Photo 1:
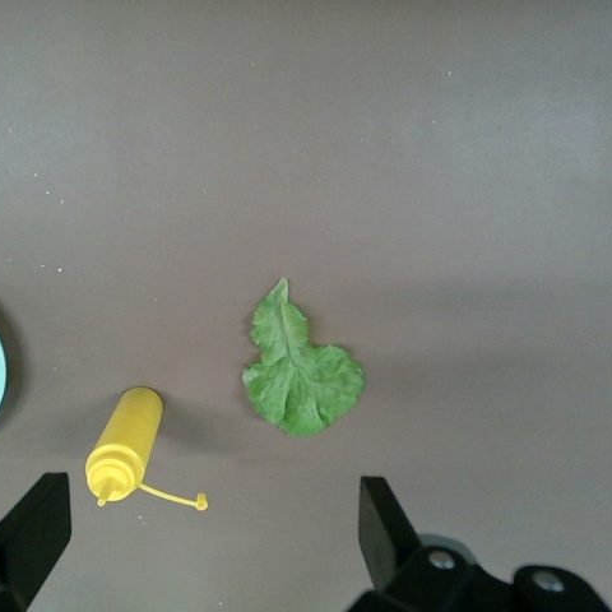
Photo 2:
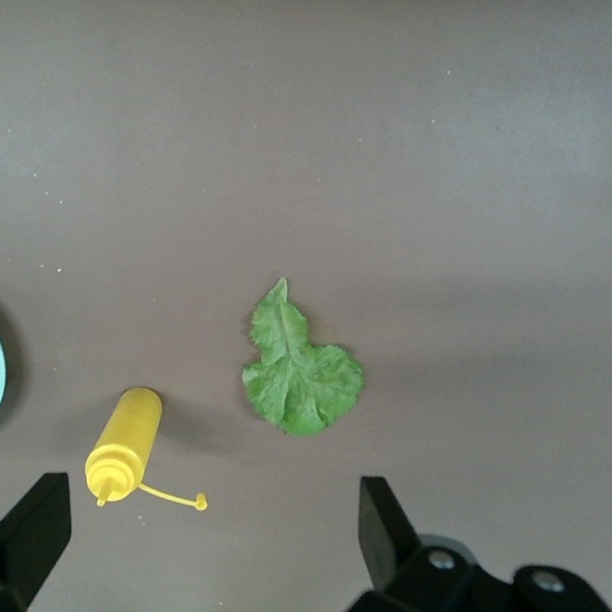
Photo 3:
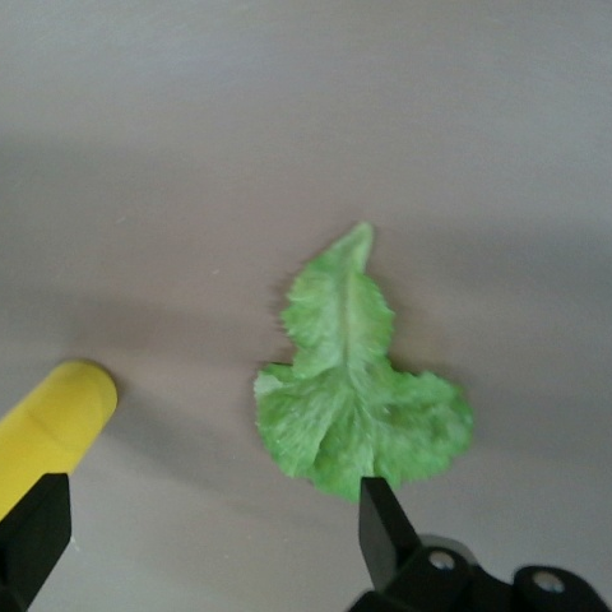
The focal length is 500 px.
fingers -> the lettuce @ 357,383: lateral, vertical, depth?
That's 7.1 centimetres to the right, 0.5 centimetres up and 11.2 centimetres forward.
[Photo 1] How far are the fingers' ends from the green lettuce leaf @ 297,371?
Estimated at 36.1 centimetres.
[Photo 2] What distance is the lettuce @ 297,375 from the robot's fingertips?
36.4 centimetres from the fingertips.
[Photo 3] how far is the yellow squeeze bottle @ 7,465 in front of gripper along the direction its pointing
Around 5.6 centimetres to go.
